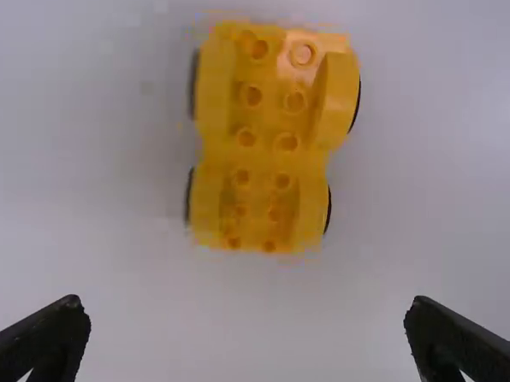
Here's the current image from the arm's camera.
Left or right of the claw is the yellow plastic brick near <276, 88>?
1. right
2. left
1. right
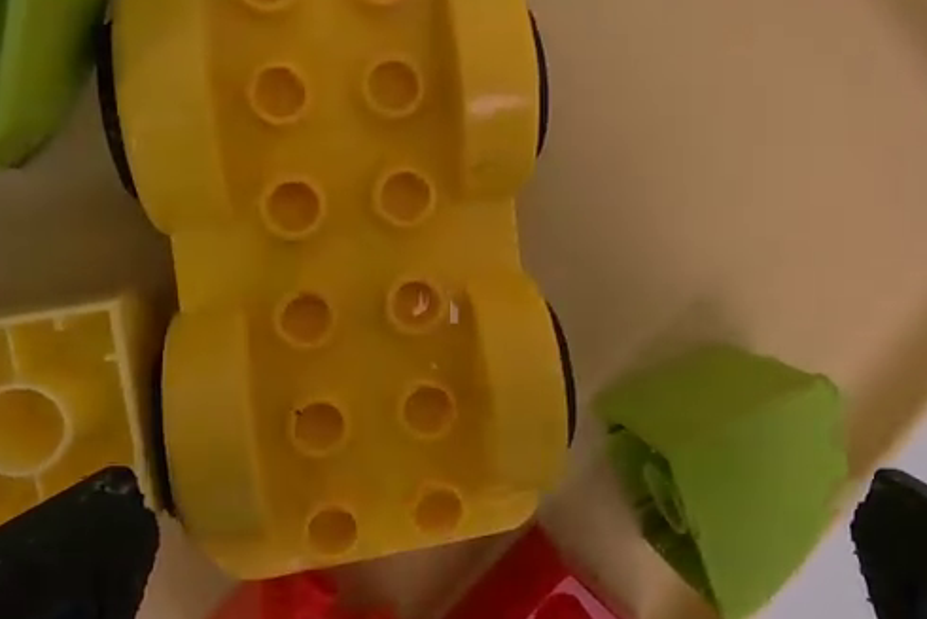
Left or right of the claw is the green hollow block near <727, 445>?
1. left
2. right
2. right
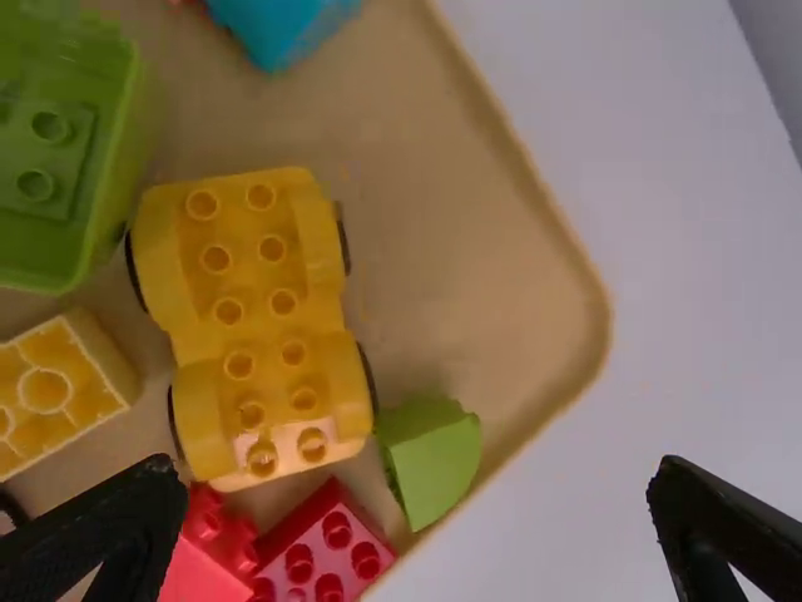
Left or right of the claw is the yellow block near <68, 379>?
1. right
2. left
2. left
